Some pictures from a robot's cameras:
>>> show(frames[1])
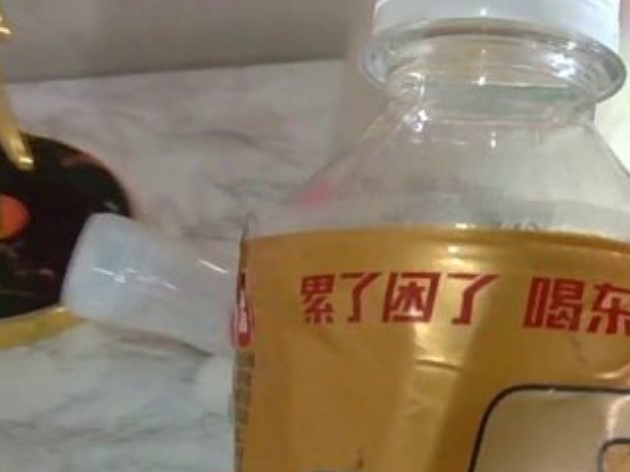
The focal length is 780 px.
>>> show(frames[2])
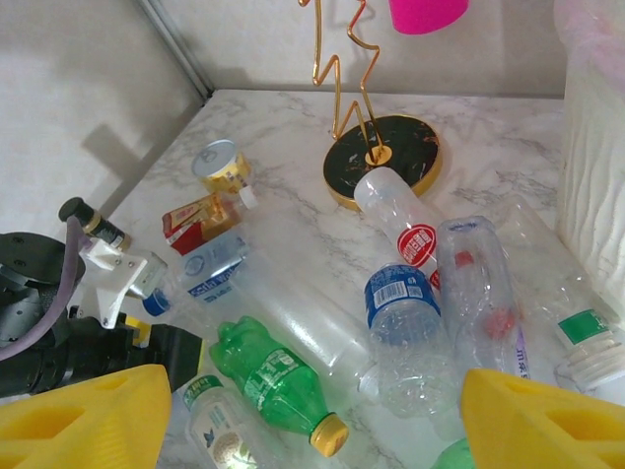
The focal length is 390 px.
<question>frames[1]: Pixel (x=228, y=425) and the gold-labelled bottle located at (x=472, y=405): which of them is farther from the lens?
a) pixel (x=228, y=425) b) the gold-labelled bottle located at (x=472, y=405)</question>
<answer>a</answer>
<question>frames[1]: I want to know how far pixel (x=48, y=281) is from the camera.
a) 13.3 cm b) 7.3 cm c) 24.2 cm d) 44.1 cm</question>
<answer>d</answer>
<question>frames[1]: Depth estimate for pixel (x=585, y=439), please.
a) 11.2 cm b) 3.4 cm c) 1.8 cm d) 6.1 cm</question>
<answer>d</answer>
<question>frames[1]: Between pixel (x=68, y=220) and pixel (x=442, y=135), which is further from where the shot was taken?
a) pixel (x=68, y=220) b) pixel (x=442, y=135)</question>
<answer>a</answer>
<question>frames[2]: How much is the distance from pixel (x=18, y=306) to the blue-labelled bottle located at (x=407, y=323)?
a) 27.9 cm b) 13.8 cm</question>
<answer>a</answer>
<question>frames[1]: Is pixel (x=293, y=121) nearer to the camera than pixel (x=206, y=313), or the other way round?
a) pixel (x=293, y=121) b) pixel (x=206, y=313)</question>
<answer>b</answer>
